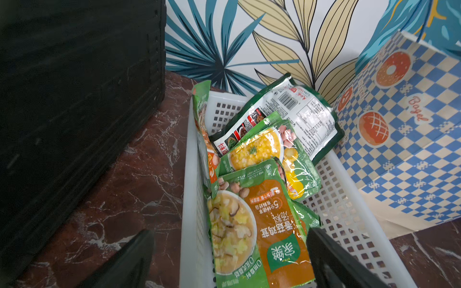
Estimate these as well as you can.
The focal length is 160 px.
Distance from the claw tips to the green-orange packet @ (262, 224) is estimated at 14.8 cm.
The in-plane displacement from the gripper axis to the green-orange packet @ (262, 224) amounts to 4.5 cm right and 10.8 cm down.
